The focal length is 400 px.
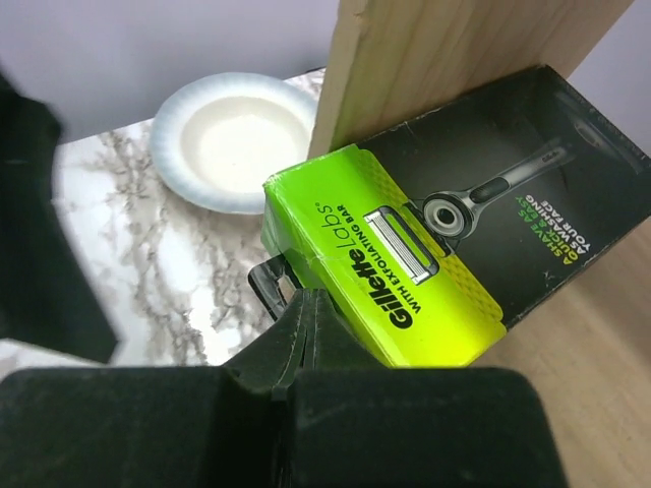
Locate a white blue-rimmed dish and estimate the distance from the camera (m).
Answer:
[235, 137], 0.485 m

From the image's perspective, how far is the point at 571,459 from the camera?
0.591 feet

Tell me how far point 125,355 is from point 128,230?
0.433 ft

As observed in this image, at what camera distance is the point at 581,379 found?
0.652 feet

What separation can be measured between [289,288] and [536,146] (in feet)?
0.451

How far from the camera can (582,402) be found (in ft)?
0.634

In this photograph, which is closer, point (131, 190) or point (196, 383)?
point (196, 383)

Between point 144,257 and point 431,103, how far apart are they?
0.332 m

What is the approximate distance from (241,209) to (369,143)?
250 mm

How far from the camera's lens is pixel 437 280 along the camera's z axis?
0.508 ft

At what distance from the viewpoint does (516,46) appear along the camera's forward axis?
0.190m

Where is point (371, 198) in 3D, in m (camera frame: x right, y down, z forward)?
(0.018, -0.020, 0.166)

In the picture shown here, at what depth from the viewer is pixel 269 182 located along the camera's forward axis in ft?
0.525

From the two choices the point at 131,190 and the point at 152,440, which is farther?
the point at 131,190

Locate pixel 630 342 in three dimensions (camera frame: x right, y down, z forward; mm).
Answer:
(164, 52, 214)

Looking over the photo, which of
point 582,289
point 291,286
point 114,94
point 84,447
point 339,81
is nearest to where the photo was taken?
point 84,447

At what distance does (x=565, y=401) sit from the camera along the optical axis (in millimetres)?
192

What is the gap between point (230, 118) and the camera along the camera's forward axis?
1.615 feet
